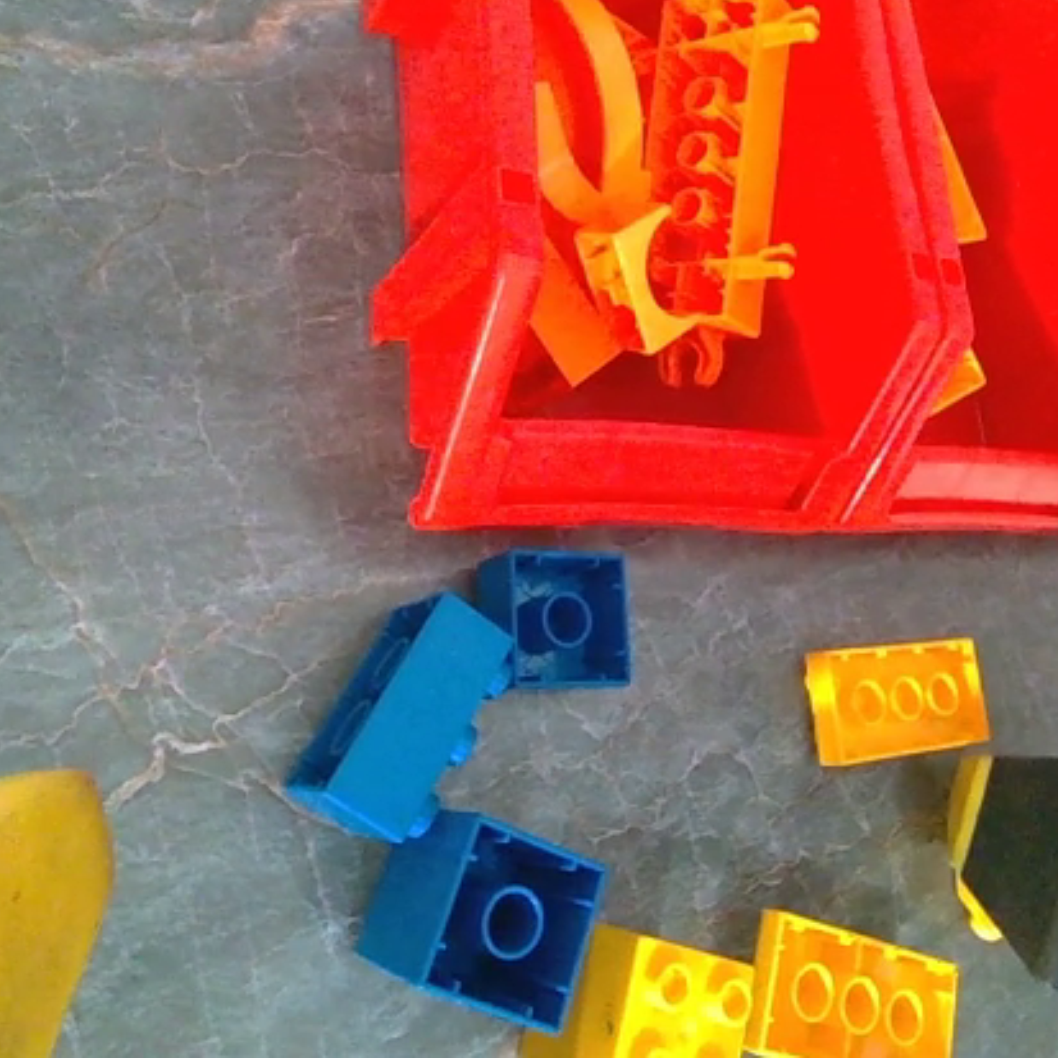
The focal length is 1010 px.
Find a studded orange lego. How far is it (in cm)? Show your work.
Position in the image: (892, 700)
Edges: (887, 647), (906, 753)
Span in the image = sqrt((906 - 887)**2 + (753 - 647)**2) = 108 px
Real span ~ 3.1 cm
Distance = focal length * real span / span in the image = 1010 * 3.1 / 108 = 29.0 cm
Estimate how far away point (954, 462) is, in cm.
29.0
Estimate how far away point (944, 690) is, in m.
0.31
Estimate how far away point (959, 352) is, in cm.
25.3
